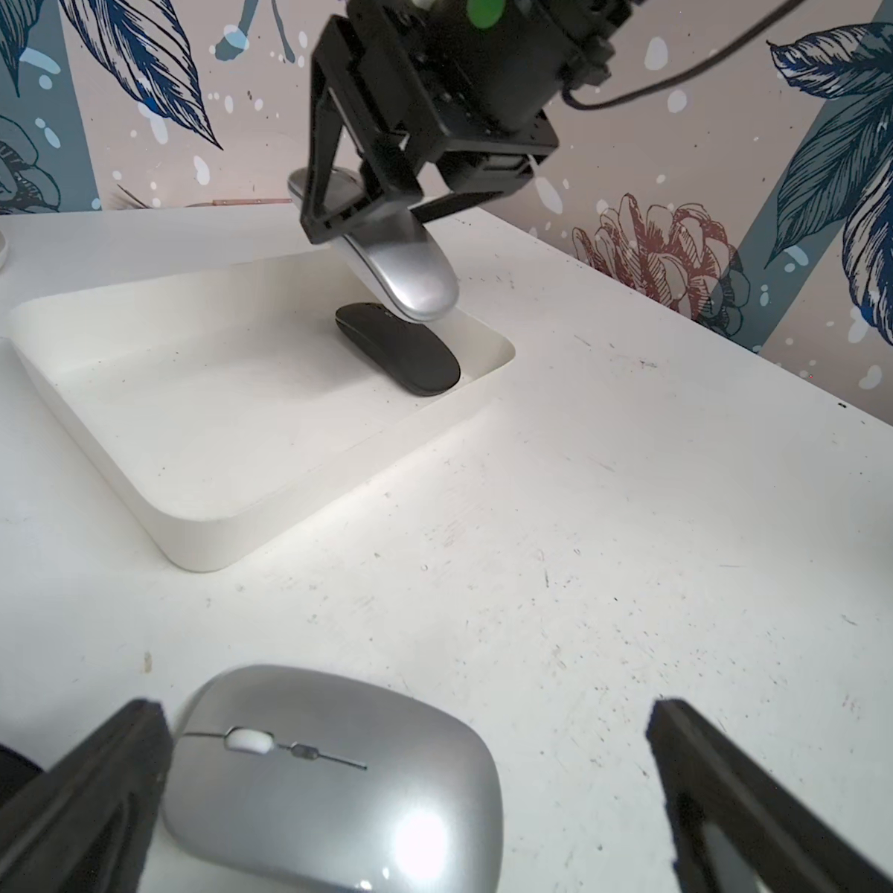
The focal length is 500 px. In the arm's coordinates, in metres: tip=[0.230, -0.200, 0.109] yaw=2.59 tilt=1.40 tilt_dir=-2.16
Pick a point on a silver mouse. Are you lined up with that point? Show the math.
Silver mouse: pixel (333, 779)
Going straight down, the gripper lands at: (351, 863)
Offset right in the picture ≈ -0.008 m
Offset up in the picture ≈ 0.019 m
Picture right, in the arm's axes = (cos(yaw), sin(yaw)) = (cos(2.59), sin(2.59)) = (-0.852, 0.524)
Picture up, in the arm's axes = (-sin(yaw), cos(yaw)) = (-0.524, -0.852)
Move = offset right × picture right + offset up × picture up = -0.008 × (-0.852, 0.524) + 0.019 × (-0.524, -0.852) = (-0.003, -0.020) m
Goal = tip + move = (0.230, -0.200) + (-0.003, -0.020) = (0.227, -0.220) m
Distance to move = √((-0.003)² + (-0.020)²) = 0.02022 m
Lined up (within 0.02 m)? 0.02022 ≥ 0.02, so no
